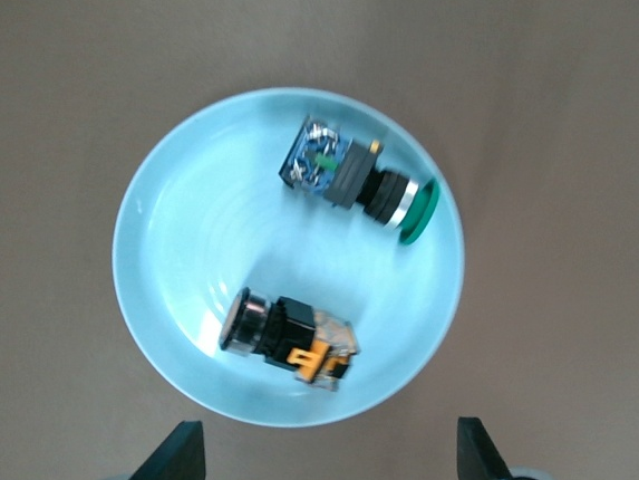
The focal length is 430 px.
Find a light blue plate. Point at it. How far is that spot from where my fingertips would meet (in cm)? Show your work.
Where the fingertips would meet: at (333, 428), depth ≈ 16.4 cm
Light blue plate: at (212, 223), depth ≈ 23.8 cm
Forward = object depth − fingertip depth = 23.8 − 16.4 = 7.4 cm
Right of the fingertips ≈ -7.1 cm
Down from the fingertips ≈ -8.5 cm
Distance = √(forward² + right² + down²) = √(7.4² + (-7.1)² + (-8.5)²) = 13.3 cm
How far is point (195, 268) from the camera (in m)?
0.24
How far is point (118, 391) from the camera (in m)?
0.25
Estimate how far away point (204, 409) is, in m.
0.26
